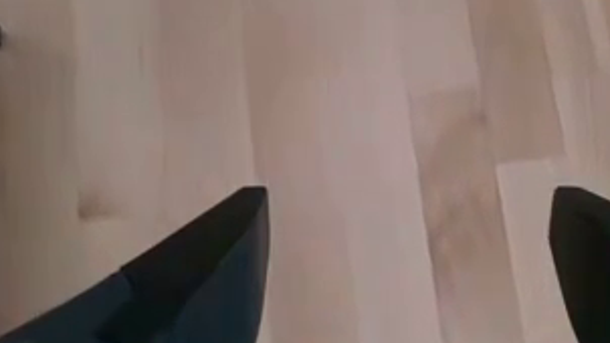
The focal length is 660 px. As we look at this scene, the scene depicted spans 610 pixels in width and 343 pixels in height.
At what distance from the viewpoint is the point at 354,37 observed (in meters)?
0.39

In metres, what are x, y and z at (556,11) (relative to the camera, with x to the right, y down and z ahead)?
(0.163, -0.104, 0.407)

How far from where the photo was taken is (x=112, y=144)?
36.5 cm

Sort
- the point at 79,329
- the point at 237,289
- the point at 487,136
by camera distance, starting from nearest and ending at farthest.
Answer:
1. the point at 79,329
2. the point at 237,289
3. the point at 487,136

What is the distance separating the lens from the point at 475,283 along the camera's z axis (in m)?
0.37

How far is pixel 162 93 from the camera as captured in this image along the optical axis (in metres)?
0.37

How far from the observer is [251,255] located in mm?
97

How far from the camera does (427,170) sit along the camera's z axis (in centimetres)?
38.1

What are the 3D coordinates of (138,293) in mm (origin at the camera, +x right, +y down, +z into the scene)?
(-18, 13, 73)

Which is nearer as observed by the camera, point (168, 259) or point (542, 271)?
point (168, 259)

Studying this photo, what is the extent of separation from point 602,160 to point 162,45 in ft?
0.90

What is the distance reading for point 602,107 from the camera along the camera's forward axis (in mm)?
399

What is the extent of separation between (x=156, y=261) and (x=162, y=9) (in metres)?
0.32

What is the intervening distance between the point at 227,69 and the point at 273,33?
0.116 feet

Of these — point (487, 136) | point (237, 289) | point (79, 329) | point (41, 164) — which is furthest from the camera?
point (487, 136)

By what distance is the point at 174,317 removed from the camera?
6.9 centimetres

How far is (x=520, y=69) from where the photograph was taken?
1.304 feet

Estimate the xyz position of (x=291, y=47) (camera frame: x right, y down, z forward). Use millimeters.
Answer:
(-7, -74, 385)

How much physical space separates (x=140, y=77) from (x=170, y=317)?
0.32 metres

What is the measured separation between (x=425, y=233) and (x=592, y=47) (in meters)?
0.17

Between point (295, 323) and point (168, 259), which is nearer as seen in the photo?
point (168, 259)
